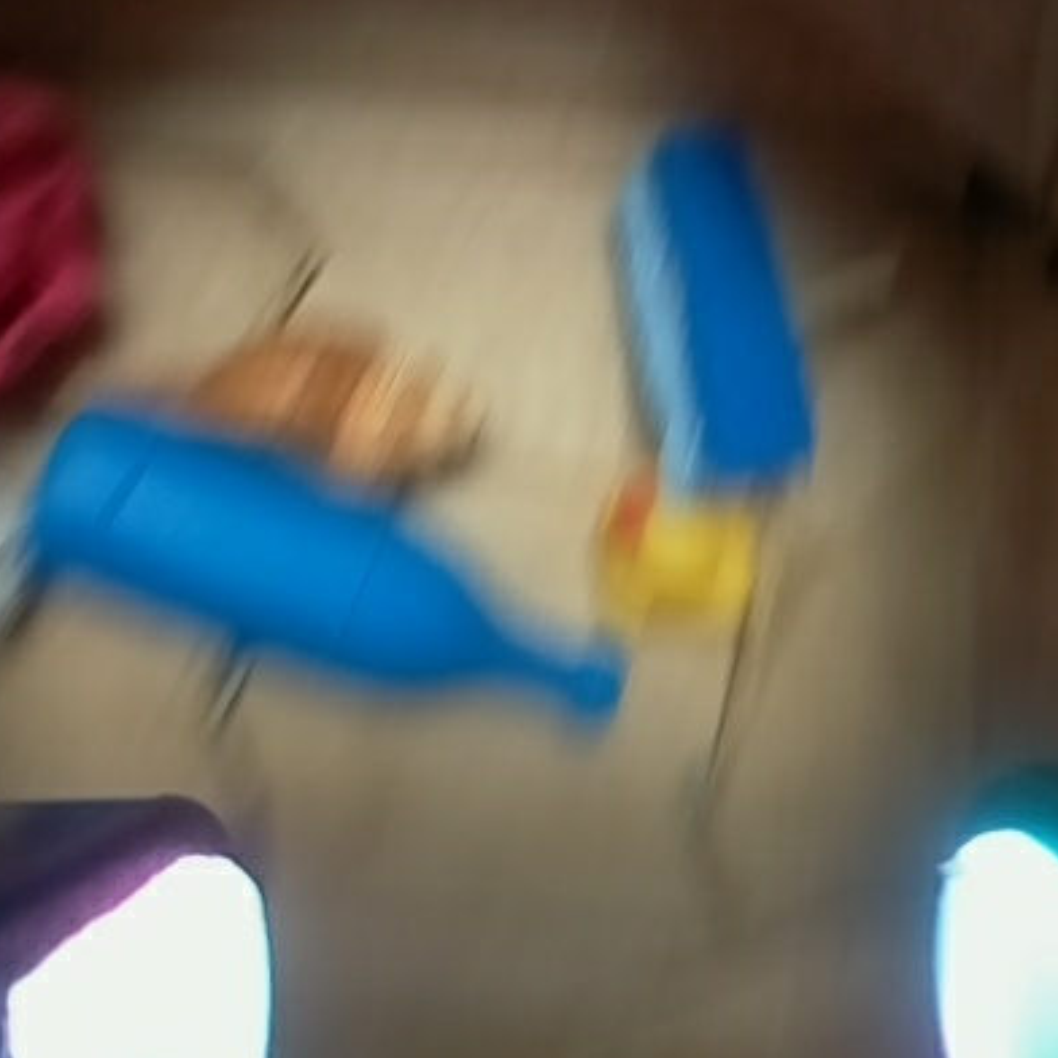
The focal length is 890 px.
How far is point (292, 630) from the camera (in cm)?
16.2
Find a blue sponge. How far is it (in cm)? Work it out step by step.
Position in the image: (697, 257)
Opposite edges: (629, 329), (787, 295)
Apparent size = sqrt((787 - 629)^2 + (329 - 295)^2) = 162 px
Physical size ≈ 3.2 cm
Distance = focal length * physical size / apparent size = 890 * 3.2 / 162 = 17.6 cm
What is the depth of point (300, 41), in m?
0.175
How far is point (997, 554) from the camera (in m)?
0.193
